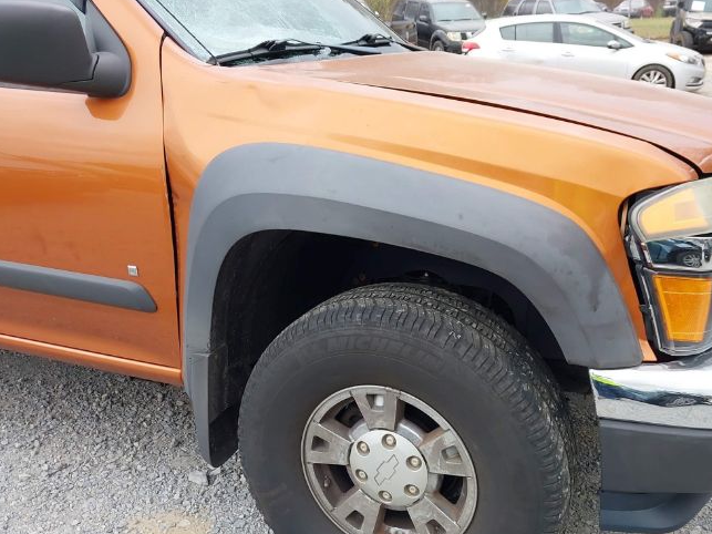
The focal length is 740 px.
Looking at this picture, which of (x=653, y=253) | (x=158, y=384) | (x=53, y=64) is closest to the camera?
(x=653, y=253)

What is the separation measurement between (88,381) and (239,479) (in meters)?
1.03

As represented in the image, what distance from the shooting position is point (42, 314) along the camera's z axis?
241cm

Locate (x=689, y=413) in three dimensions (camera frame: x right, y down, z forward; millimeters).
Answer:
(740, 326, 1605)

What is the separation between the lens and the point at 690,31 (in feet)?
65.4

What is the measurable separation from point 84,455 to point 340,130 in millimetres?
1720

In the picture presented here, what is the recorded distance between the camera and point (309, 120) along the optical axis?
1.86 metres

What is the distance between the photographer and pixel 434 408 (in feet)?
5.81

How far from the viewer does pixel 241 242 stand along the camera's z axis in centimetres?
197

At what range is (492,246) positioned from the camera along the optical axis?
1.64 metres

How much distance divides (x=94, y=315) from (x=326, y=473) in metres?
0.87

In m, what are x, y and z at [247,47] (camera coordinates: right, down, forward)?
(-0.32, -0.66, 2.26)

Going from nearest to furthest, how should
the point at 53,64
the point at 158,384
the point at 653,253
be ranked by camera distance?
the point at 653,253
the point at 53,64
the point at 158,384

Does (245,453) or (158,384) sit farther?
(158,384)

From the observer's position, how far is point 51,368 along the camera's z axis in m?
3.42

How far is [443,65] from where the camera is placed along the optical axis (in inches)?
98.9

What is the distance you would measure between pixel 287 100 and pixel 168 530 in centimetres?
143

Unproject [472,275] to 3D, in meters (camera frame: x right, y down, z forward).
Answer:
(0.32, 0.02, 2.01)

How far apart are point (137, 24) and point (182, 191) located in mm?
473

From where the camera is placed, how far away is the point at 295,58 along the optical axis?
2338 mm

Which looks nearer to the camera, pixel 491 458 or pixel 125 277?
pixel 491 458

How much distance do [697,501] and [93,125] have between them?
1.86 metres

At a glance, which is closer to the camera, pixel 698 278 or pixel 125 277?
pixel 698 278
